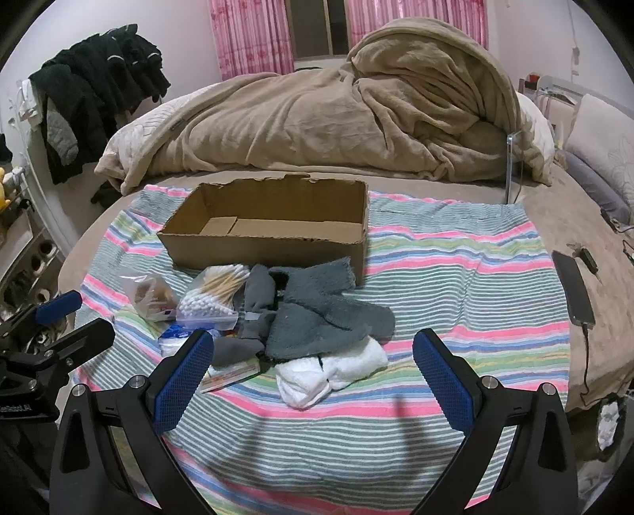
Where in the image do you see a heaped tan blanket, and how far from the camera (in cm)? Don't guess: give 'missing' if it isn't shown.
column 337, row 115, 46.9 centimetres
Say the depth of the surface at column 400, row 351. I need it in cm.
20.7 centimetres.
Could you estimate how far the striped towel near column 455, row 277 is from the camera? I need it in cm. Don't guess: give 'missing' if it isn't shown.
24.5 centimetres.
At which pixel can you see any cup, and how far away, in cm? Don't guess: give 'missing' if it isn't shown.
missing
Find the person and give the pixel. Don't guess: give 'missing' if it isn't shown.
missing
